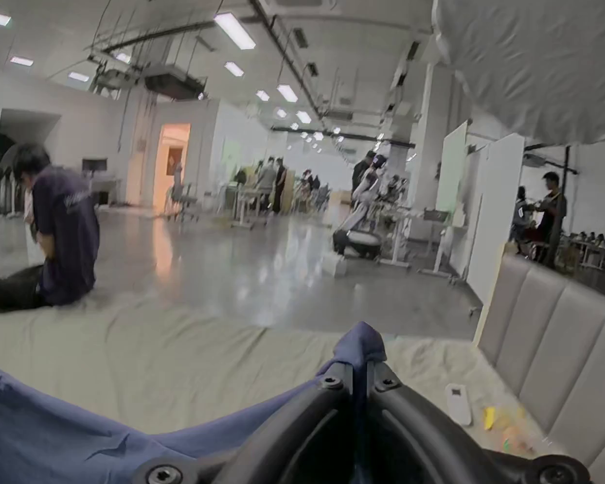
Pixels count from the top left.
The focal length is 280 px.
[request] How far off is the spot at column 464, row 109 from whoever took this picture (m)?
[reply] 4.7
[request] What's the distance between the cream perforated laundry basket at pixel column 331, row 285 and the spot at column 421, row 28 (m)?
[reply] No cream perforated laundry basket in view
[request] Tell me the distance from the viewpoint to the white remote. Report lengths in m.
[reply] 0.5
